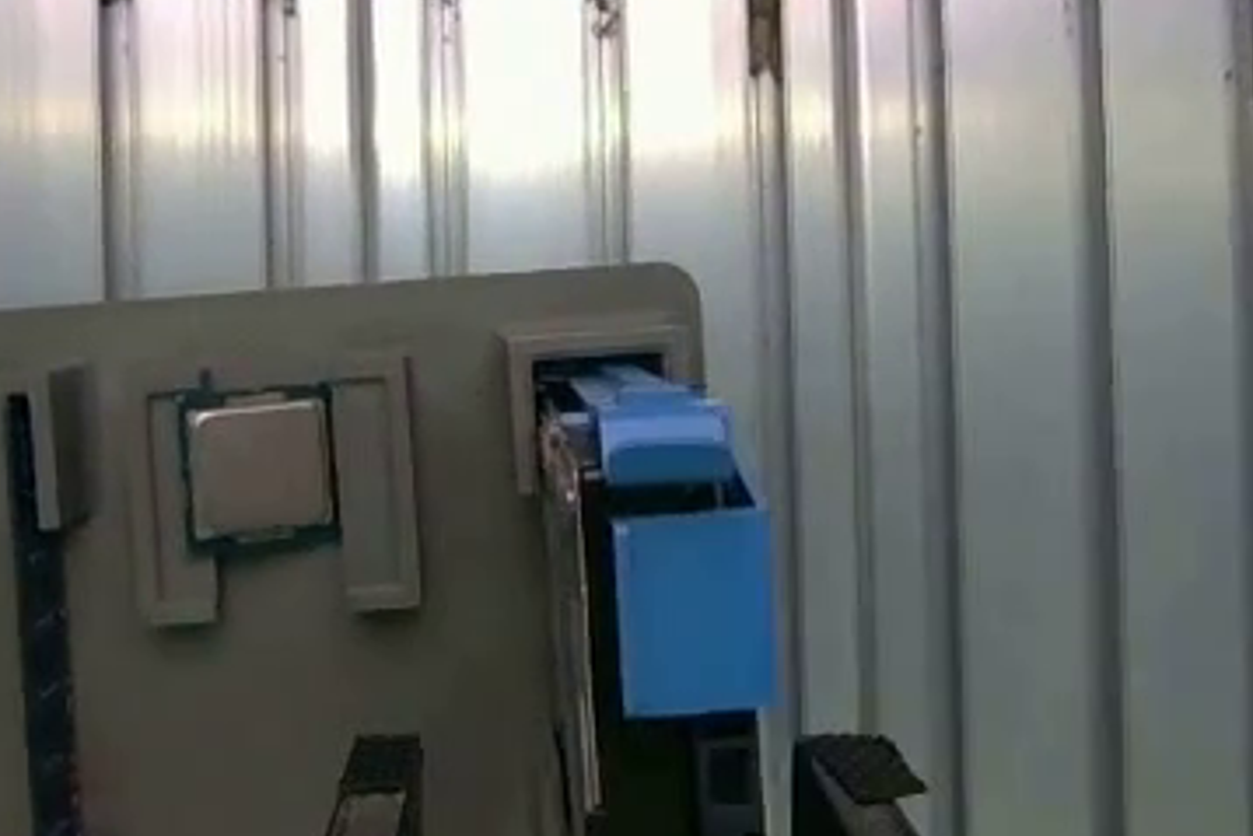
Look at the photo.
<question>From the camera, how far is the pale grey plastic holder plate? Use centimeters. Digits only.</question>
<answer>32.8</answer>
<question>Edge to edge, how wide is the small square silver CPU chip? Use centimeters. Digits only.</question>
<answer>3.2</answer>
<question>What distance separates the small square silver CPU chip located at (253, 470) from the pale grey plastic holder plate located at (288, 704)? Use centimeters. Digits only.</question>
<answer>5.8</answer>
